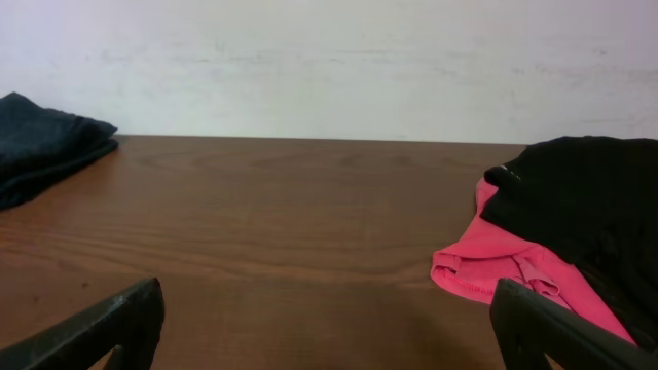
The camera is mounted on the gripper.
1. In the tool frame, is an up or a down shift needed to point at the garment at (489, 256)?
down
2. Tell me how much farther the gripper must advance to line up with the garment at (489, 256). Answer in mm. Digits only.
201
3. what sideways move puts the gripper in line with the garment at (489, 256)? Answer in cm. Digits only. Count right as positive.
+16.3
